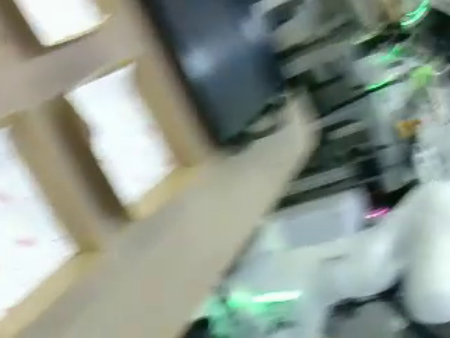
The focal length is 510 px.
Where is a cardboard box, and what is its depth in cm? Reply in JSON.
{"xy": [91, 140], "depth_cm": 46.1}
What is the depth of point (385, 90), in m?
2.132
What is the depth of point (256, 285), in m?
0.920
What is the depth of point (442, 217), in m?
0.753
